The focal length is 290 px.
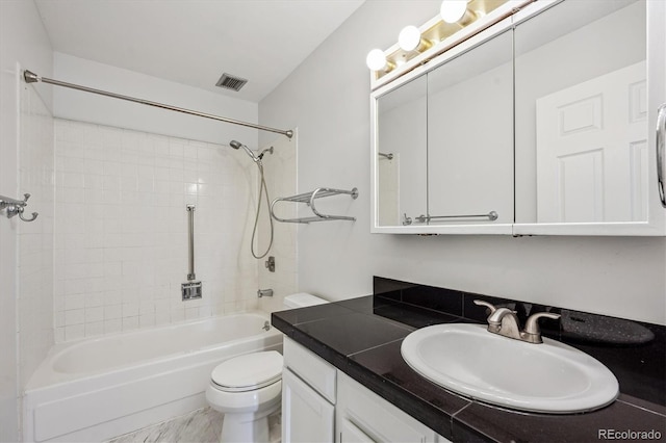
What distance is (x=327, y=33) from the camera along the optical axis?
6.33 ft

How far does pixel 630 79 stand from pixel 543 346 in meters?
0.73

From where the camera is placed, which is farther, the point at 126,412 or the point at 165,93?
the point at 165,93

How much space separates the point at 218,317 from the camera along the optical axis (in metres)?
2.68

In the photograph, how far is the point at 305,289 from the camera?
215cm

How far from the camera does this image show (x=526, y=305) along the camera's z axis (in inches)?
37.9

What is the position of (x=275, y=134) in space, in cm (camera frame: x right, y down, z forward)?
(-52, -78, 264)

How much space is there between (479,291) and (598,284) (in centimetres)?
36

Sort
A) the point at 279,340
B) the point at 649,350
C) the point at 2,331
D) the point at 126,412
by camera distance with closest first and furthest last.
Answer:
the point at 649,350
the point at 2,331
the point at 126,412
the point at 279,340

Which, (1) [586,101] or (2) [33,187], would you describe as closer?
(1) [586,101]

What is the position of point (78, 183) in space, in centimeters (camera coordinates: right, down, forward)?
(-187, -28, 217)

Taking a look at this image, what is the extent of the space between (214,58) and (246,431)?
244 centimetres

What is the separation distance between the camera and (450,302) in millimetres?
1180

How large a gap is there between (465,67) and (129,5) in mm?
1860

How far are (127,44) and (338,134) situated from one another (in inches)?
63.2

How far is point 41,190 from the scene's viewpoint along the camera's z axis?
5.91 feet

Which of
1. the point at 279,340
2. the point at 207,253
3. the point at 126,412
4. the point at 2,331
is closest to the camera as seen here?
the point at 2,331

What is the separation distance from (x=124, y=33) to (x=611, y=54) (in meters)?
2.50

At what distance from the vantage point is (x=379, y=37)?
1.56 m

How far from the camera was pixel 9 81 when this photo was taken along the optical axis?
134cm

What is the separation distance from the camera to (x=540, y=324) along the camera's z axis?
93cm

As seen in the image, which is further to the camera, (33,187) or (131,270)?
(131,270)

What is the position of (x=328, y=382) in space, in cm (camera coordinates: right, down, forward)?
(-1, 49, 90)
